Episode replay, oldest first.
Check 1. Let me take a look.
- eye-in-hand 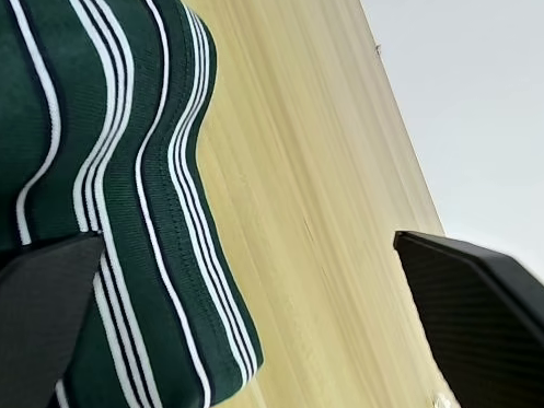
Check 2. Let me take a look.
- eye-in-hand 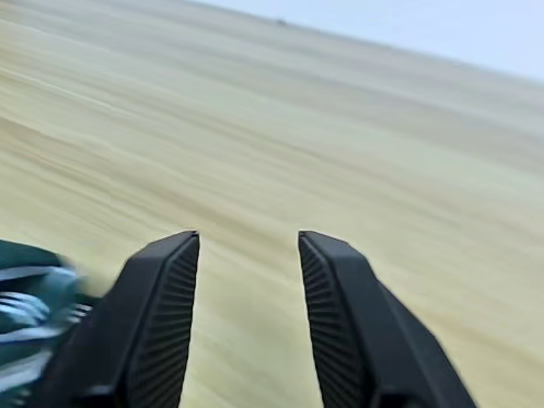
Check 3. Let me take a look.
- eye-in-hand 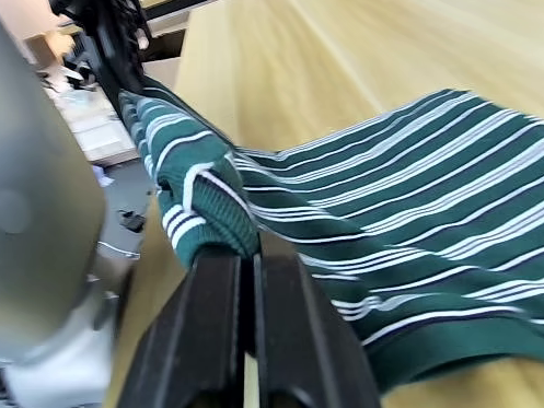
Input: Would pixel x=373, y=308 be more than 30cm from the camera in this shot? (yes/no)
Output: No
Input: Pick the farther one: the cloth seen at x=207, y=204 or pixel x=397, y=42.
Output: Pixel x=397, y=42
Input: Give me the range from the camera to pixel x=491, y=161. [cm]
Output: 23.0cm
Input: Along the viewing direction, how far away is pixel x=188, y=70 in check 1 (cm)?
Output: 14.4cm
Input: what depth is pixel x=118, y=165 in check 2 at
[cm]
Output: 24.5cm
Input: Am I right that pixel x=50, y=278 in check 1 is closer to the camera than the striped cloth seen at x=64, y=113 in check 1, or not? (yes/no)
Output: Yes
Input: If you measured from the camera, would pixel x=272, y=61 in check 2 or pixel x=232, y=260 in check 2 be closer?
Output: Pixel x=232, y=260 in check 2
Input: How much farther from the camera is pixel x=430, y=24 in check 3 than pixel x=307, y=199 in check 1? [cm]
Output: 19.7cm
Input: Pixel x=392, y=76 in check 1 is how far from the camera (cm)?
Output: 61.4cm
